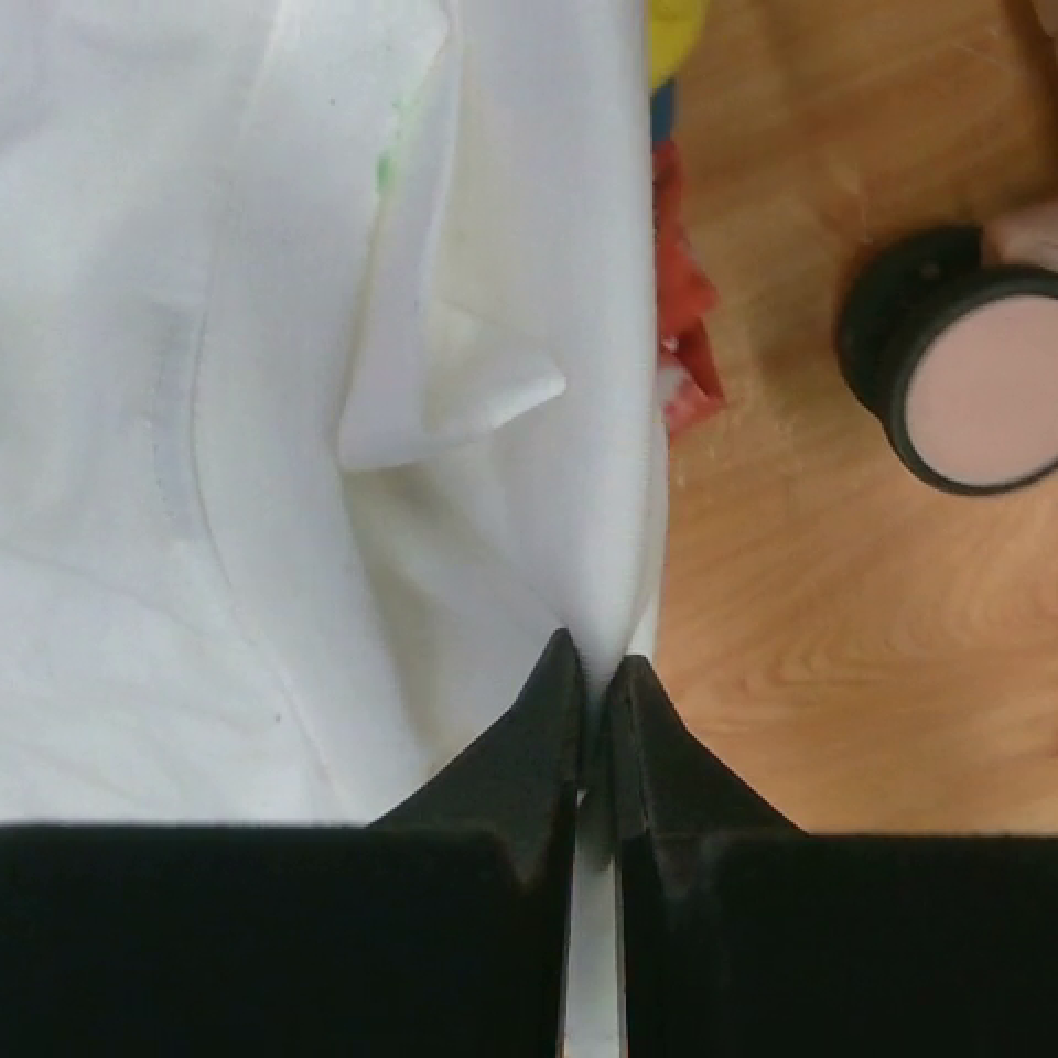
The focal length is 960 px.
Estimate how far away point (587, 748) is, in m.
0.099
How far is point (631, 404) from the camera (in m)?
0.138
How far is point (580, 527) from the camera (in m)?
0.139
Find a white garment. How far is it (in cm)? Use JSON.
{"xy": [25, 199], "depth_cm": 23.1}
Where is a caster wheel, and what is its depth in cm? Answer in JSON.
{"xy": [979, 347], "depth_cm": 20.9}
